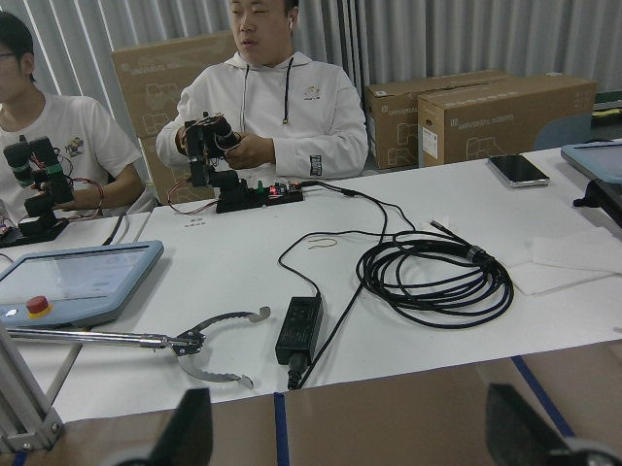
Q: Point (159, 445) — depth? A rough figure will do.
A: Approximately 0.11 m
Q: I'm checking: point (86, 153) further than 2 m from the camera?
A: No
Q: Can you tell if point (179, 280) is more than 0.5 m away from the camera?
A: Yes
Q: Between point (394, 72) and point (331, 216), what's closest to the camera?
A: Point (331, 216)
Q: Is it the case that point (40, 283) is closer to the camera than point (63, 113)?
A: Yes
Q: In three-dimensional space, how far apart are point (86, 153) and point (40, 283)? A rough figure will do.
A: Approximately 0.68 m
